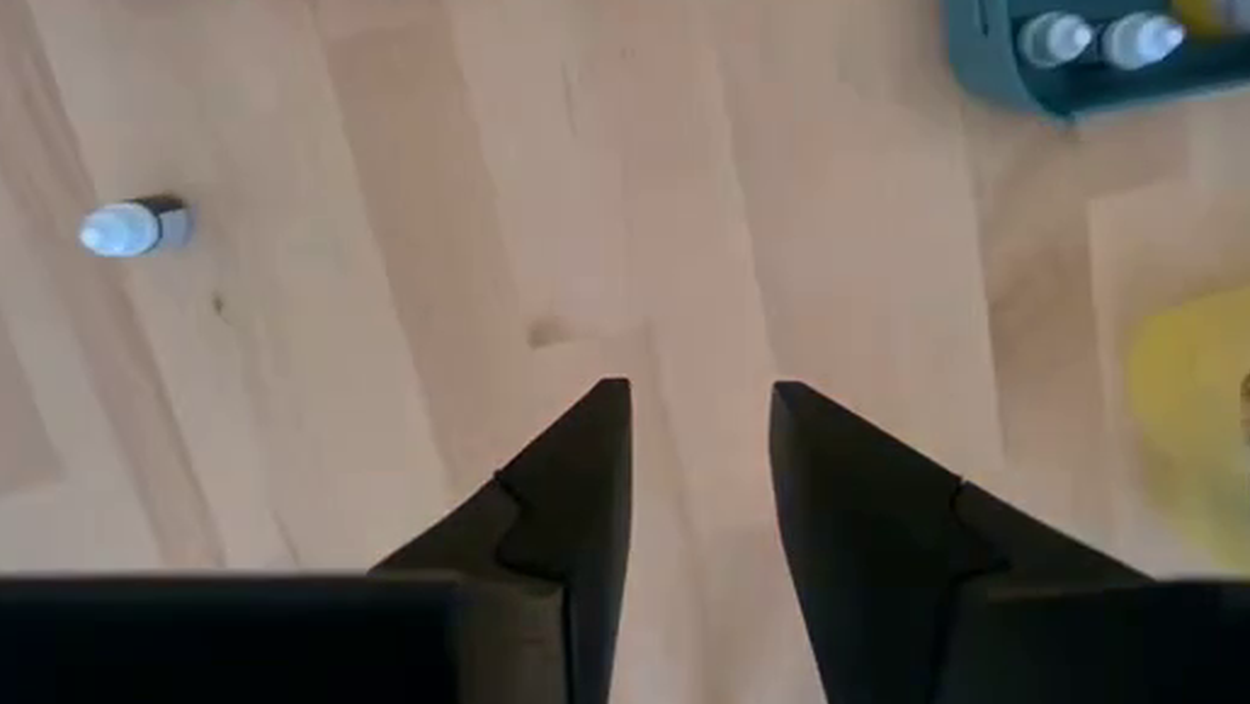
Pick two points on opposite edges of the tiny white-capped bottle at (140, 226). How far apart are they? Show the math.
True size ≈ 4.1 cm
Endpoints: (79, 237), (191, 218)
Apparent size = √((191 − 79)² + (237 − 218)²) = 114 px
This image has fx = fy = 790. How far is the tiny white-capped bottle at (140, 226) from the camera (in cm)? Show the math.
Depth = focal length × true size / apparent size = 790 × 4.1 / 114 = 28.4 cm
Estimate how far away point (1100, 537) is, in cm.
35.6
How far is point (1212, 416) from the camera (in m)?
0.292
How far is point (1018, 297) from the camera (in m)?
0.330
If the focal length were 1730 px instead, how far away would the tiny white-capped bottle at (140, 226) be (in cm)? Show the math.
Depth = focal length × true size / apparent size = 1730 × 4.1 / 114 = 62.2 cm
